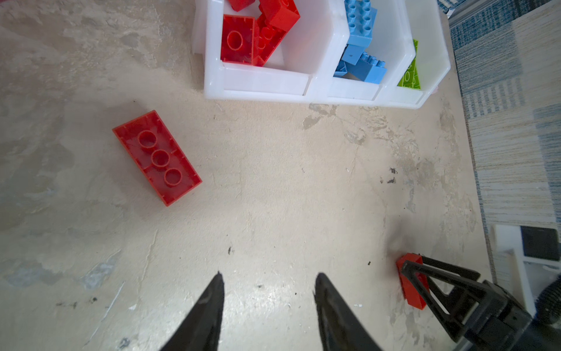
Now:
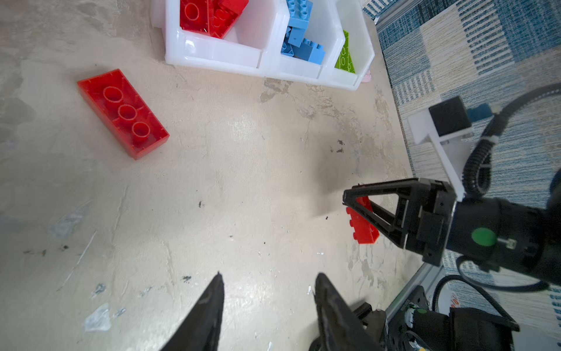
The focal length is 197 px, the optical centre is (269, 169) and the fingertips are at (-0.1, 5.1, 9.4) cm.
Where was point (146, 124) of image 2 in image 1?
[179, 170]
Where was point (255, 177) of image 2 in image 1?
[291, 217]
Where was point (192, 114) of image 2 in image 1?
[228, 148]
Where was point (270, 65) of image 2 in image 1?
[318, 90]
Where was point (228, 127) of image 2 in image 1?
[265, 161]
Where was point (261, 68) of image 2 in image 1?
[308, 95]
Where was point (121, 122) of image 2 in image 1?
[153, 169]
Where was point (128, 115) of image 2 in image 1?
[161, 162]
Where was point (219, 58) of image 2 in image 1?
[261, 88]
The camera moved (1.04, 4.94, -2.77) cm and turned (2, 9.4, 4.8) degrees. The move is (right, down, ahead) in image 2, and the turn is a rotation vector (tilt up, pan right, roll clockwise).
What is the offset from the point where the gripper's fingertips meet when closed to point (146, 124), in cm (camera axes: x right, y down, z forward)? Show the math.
Match in image 1: (179, 170)
Lens distortion: small
Corrected for the turn = (179, 170) rotated by (-2, -9.4, -4.8) degrees = (137, 187)
Disparity in y = 187 - 124 = 63 px
Pixels from centre = 187 - 169 = 18 px
Depth = (focal length * move down - pixels from centre * move ahead) / disparity = (197 * 4.94 - 18 * (-2.77)) / 63 = (973.18 - (-49.86)) / 63 = 1023.04 / 63 = 16.2 cm
Right of the camera ~ -10.1 cm
Down from the camera ~ -3.5 cm
From the fingertips = (right, down, depth) - fingertips = (-10.1, -3.5, 16.2) - (-0.1, 5.1, 9.4) = (-10.0, -8.6, 6.8) cm
Between the fingers? no
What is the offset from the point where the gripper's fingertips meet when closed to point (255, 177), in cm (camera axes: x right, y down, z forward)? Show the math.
Match in image 1: (291, 217)
Lens distortion: small
Corrected for the turn = (291, 217) rotated by (-2, -9.4, -4.8) degrees = (263, 223)
Disparity in y = 223 - 177 = 46 px
Pixels from centre = 223 - 169 = 54 px
Depth = (focal length * move down - pixels from centre * move ahead) / disparity = (197 * 4.94 - 54 * (-2.77)) / 46 = (973.18 - (-149.58)) / 46 = 1122.76 / 46 = 24.4 cm
Right of the camera ~ -1.7 cm
Down from the camera ~ 0.8 cm
From the fingertips = (right, down, depth) - fingertips = (-1.7, 0.8, 24.4) - (-0.1, 5.1, 9.4) = (-1.6, -4.3, 15.0) cm
Between the fingers? no
